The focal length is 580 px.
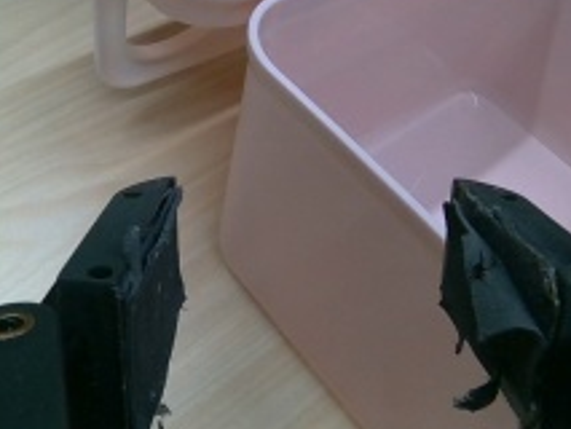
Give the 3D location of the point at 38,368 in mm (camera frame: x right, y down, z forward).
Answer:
(-27, 17, 62)

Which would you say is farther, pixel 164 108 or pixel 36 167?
pixel 164 108

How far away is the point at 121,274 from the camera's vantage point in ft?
0.243

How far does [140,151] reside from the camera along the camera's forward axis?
29.1cm

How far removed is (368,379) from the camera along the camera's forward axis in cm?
21.0

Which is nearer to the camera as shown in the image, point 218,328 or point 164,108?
point 218,328

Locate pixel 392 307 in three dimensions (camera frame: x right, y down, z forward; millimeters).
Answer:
(32, 28, 176)

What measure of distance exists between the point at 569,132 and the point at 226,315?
223mm

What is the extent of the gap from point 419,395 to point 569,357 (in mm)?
121

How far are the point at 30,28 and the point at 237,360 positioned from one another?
0.223 metres

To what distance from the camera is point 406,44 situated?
26.7cm

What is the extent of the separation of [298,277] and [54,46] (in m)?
0.207

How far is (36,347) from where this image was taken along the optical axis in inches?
2.56

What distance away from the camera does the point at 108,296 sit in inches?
2.82

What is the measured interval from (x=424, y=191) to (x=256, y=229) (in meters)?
0.127

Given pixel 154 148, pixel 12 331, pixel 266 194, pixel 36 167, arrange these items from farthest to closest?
pixel 154 148, pixel 36 167, pixel 266 194, pixel 12 331

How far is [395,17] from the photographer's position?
24.1cm

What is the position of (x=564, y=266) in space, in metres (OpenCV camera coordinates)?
(0.036, 0.007, 0.076)

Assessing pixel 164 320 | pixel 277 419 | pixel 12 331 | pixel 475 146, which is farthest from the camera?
pixel 475 146

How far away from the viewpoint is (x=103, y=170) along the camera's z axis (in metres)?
0.281

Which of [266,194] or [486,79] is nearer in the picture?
[266,194]

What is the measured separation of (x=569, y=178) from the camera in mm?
340
